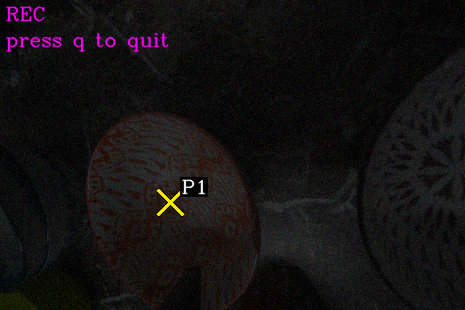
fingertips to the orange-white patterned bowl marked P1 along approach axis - 5.9 cm.
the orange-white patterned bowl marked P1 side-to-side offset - Left: 5.3 cm.
